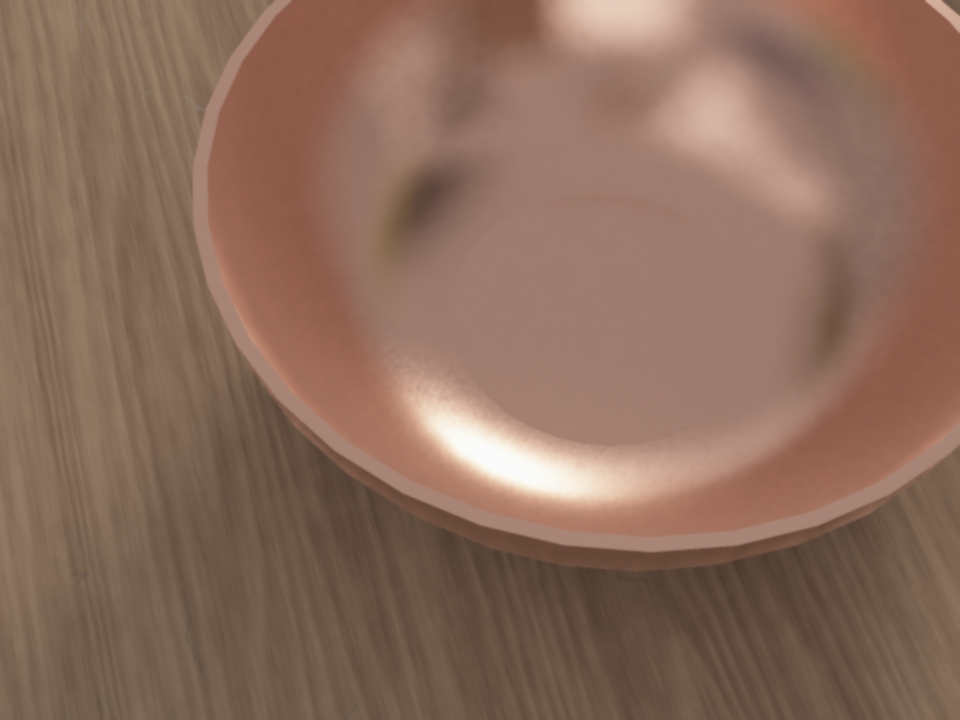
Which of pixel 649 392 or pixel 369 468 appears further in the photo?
pixel 649 392

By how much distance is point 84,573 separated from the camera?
36.9 centimetres

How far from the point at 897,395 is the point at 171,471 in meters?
0.160

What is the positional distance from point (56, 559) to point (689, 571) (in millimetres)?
137

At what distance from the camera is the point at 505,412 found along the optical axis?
389mm

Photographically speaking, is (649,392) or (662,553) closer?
(662,553)

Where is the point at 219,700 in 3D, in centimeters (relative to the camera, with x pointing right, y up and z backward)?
(-5.4, -7.0, -35.4)

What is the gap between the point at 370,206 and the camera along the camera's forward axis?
1.343ft

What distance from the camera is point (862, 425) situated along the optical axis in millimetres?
372

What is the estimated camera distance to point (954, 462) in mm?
389

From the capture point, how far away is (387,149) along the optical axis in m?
0.415

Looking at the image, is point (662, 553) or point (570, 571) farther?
point (570, 571)

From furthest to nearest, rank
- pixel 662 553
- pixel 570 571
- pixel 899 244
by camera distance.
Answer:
pixel 899 244
pixel 570 571
pixel 662 553

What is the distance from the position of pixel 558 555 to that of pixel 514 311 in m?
0.098

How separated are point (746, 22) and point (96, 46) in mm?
170

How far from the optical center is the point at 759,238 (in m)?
0.416

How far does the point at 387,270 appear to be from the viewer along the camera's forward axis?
0.406 metres

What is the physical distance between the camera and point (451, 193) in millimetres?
421

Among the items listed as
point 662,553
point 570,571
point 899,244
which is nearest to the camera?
point 662,553

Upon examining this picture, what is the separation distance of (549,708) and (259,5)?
8.40 inches

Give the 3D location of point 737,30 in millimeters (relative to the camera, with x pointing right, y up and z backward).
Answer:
(63, 81, -422)

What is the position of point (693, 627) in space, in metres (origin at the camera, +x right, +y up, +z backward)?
(0.045, -0.057, -0.365)
